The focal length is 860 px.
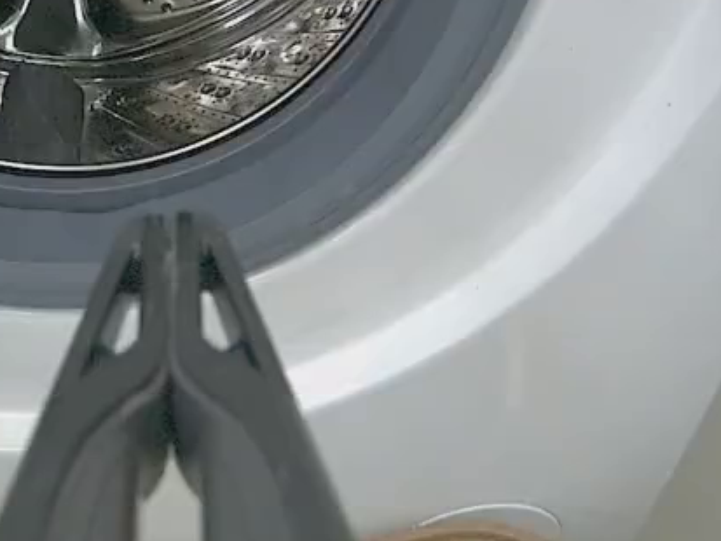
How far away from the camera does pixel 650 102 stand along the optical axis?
36.2cm

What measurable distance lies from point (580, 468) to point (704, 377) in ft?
0.28

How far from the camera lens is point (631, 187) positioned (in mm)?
374

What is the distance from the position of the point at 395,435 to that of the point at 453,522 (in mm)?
91

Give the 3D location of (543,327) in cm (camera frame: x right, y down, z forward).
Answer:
(8.1, 2.5, 42.0)

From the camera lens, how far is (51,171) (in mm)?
416

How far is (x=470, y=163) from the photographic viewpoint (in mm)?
369

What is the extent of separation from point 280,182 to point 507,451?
0.675ft

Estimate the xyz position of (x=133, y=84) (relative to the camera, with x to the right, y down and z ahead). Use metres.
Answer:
(-0.111, -0.091, 0.403)

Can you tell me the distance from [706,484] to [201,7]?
0.55 meters

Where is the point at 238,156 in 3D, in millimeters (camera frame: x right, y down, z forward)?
(-59, -55, 405)

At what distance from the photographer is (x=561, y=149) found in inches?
14.75

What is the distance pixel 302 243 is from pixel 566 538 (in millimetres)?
300

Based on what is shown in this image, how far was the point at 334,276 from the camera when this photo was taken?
397 mm

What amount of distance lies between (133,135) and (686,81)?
0.24 metres

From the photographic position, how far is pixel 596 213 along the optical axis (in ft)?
1.26

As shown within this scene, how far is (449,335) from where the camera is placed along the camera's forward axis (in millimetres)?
413

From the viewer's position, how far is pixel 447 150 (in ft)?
1.19
